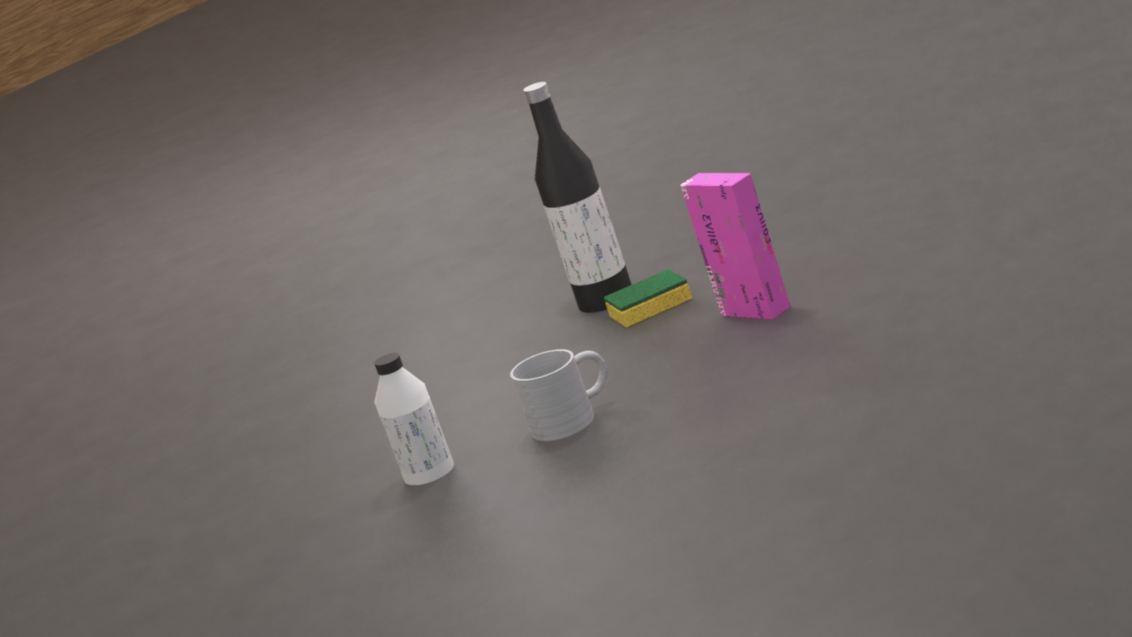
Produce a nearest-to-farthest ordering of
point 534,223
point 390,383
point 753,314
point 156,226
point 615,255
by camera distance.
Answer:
point 390,383 → point 753,314 → point 615,255 → point 534,223 → point 156,226

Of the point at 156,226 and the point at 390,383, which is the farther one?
the point at 156,226

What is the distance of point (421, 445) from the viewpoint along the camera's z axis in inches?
97.49

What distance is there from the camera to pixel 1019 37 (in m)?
3.35

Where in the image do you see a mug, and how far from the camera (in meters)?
(556,393), 2.470 meters

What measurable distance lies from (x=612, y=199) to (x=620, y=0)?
4.269 feet

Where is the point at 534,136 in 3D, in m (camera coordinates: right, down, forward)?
(-0.053, -0.309, 3.713)

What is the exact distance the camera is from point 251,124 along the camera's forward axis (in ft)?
14.73

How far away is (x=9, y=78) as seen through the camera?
5.73m

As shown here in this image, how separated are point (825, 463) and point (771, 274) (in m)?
0.44

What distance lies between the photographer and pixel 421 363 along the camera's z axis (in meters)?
2.86

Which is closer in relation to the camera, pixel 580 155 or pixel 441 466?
pixel 441 466

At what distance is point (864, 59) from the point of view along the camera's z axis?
3511 mm

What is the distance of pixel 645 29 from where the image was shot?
13.666ft

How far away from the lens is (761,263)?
8.520 feet

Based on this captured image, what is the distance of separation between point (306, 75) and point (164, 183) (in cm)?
61.1

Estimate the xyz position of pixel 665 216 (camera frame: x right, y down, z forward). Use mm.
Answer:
(140, -145, 3102)

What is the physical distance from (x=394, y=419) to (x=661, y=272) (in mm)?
493

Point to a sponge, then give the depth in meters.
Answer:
[648, 297], 2.741 meters
